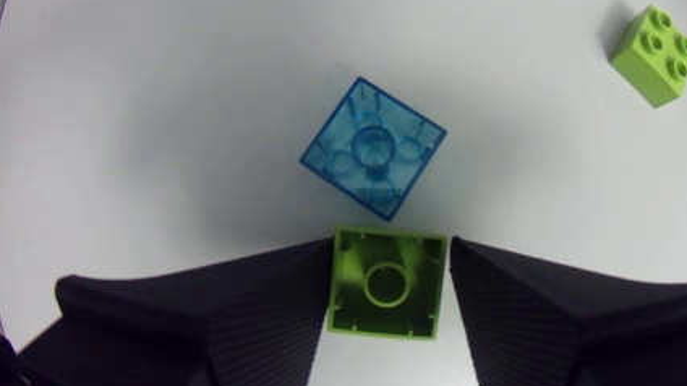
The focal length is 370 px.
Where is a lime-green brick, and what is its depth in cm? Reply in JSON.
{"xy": [652, 57], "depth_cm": 12.0}
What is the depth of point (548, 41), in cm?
13.9
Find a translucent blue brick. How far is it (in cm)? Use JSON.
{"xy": [371, 150], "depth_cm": 10.7}
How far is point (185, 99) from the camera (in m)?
0.128
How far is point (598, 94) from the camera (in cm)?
13.6
